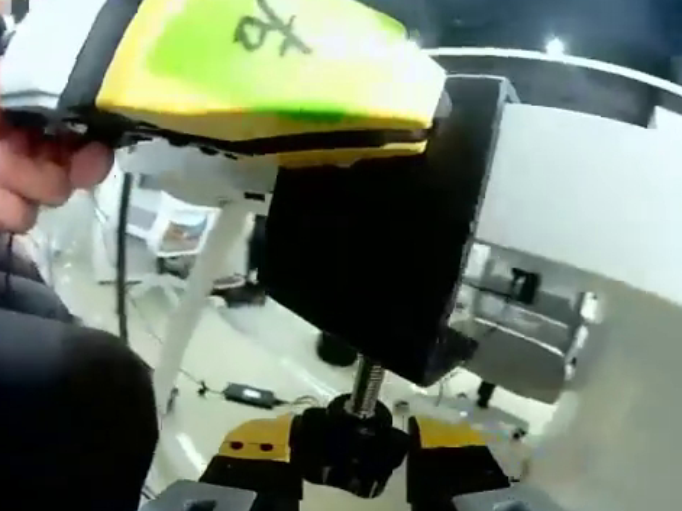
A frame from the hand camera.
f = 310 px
Report the point-to-point distance between the surface at x=277, y=382 and the surface at x=382, y=397. I need it in cm.

43.1

Length of the straight line joining the surface at x=411, y=413 and the surface at x=343, y=366 in cm?

40.9

Estimate how far from the lens the surface at x=411, y=413 is. I need it in cm.

104.8

Please determine how far apart the surface at x=301, y=404 and the surface at x=280, y=369 are. I need it in cm.

23.5

